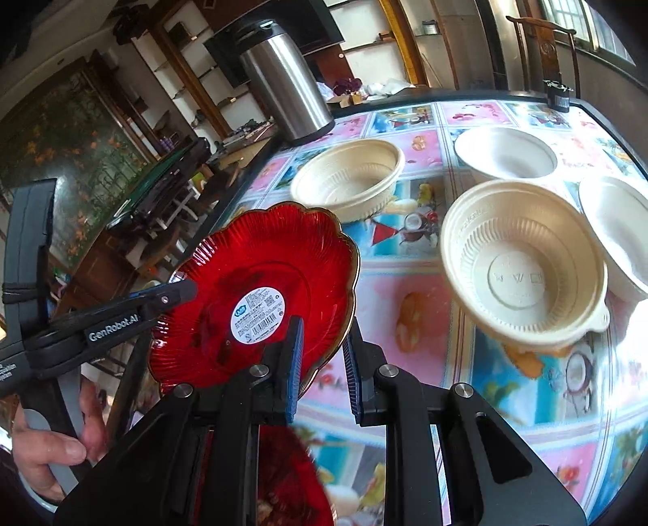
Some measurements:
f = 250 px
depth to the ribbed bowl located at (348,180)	34 cm.
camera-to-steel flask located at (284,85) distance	41 cm.
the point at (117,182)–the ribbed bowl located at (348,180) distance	316 cm.
